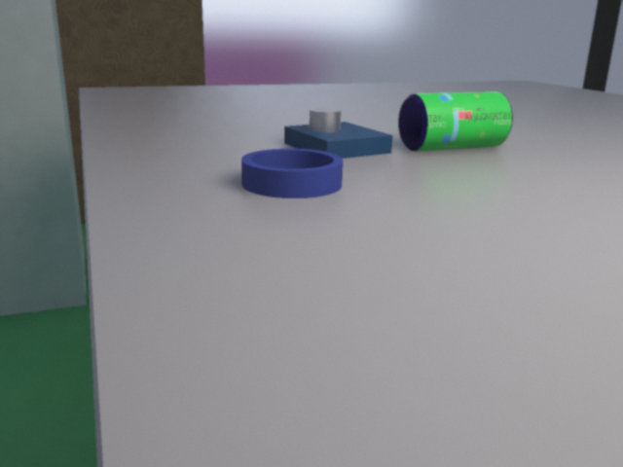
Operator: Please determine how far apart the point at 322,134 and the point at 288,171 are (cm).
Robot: 18.7 centimeters.
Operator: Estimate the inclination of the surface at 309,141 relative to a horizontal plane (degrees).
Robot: 89°.
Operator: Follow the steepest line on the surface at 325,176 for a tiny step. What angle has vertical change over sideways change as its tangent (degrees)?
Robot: 90°.
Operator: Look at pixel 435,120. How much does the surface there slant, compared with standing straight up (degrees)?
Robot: 14°.
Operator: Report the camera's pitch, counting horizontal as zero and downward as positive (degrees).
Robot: 20°.
